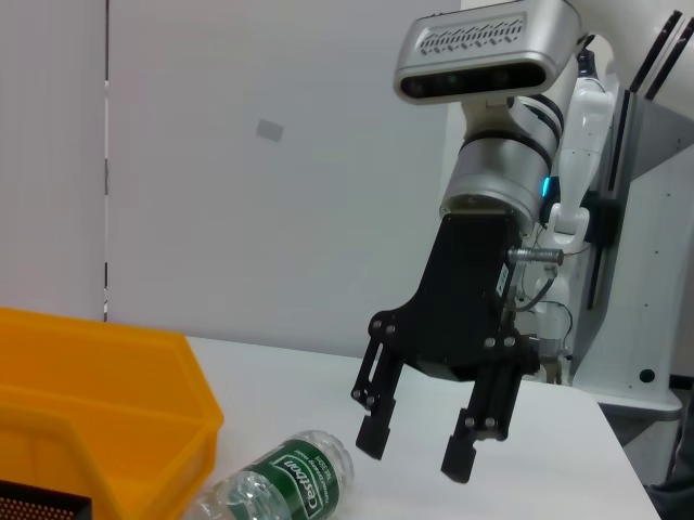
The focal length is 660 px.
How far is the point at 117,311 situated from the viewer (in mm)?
833

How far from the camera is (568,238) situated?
1.76 meters

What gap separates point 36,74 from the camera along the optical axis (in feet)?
2.13

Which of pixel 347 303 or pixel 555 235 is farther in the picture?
pixel 555 235

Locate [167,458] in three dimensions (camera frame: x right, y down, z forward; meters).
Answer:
(-0.125, 0.143, 0.483)

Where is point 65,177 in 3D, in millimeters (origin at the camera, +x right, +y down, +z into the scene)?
(-295, -92, 718)

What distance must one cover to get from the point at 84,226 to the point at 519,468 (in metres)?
0.54

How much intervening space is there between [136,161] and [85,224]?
95 mm

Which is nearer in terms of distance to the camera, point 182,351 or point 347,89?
point 182,351

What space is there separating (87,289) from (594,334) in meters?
1.56

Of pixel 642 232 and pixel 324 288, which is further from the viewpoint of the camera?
pixel 642 232

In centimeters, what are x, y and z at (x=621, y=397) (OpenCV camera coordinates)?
(82.0, 39.4, 193.9)

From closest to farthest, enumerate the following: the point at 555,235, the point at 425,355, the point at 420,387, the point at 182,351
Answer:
the point at 425,355 < the point at 182,351 < the point at 420,387 < the point at 555,235

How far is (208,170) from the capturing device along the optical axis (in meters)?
0.79

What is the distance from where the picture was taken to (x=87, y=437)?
0.50 m

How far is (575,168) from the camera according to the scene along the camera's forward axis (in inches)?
69.07

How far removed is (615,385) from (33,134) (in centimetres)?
176.0

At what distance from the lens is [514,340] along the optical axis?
37.3 centimetres

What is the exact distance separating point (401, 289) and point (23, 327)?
1.409ft

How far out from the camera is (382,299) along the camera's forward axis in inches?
31.37

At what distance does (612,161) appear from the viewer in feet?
6.12

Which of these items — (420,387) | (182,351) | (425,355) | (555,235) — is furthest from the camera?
(555,235)

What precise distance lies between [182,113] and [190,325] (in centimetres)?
25.9
